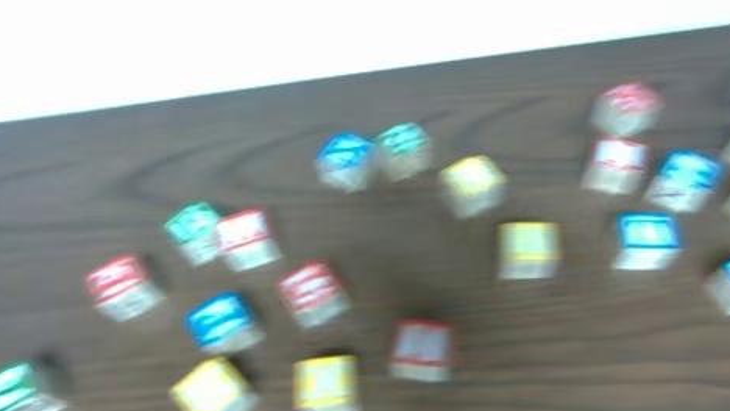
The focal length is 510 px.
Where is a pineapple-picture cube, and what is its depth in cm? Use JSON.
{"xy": [529, 238], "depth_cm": 35.8}
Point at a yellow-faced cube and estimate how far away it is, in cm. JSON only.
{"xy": [214, 396], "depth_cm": 31.5}
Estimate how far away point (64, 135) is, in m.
0.460
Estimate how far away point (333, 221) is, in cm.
40.6
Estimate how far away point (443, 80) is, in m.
0.477
